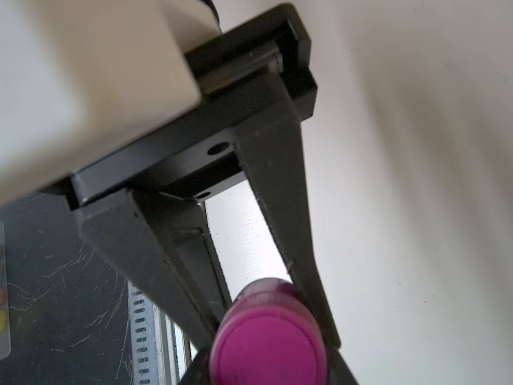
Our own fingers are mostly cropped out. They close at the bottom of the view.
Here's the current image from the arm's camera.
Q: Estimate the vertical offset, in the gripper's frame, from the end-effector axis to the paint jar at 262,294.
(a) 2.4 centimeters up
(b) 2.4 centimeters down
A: a
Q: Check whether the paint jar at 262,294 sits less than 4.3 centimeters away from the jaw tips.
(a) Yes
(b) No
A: a
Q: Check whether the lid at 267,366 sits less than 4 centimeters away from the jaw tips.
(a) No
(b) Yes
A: b
